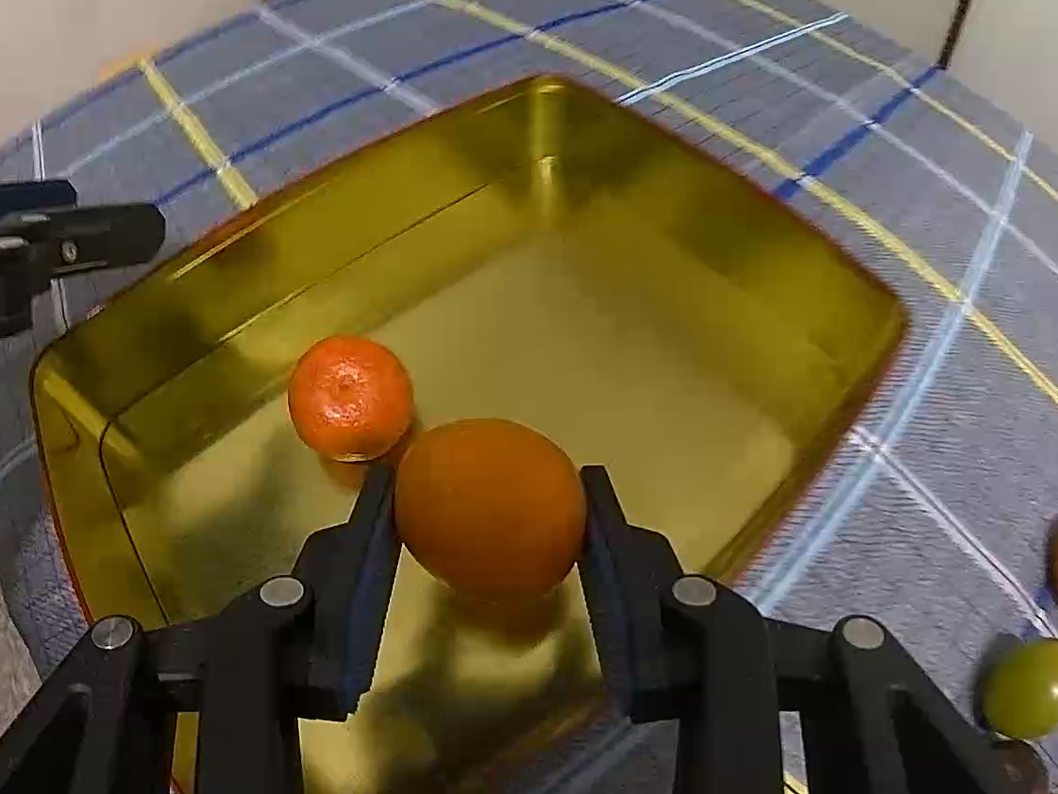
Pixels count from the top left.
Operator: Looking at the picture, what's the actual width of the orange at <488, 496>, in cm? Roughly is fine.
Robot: 3 centimetres
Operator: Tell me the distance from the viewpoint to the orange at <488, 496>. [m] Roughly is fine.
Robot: 0.10 metres
